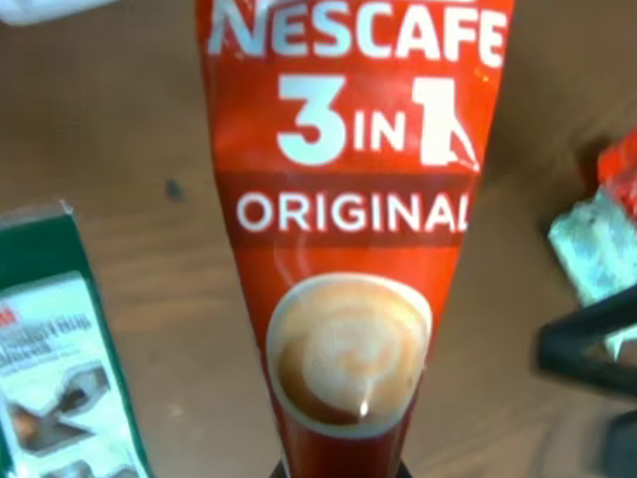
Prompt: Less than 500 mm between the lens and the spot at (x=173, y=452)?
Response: yes

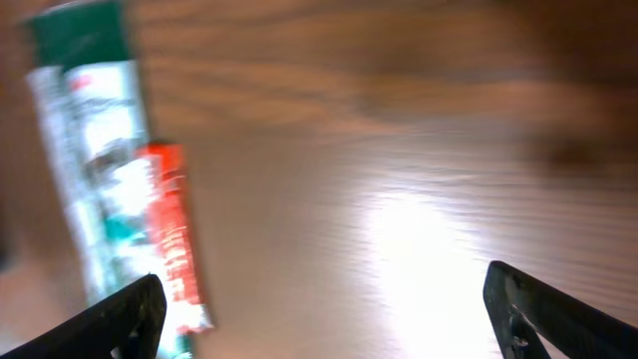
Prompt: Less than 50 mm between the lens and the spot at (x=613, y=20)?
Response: no

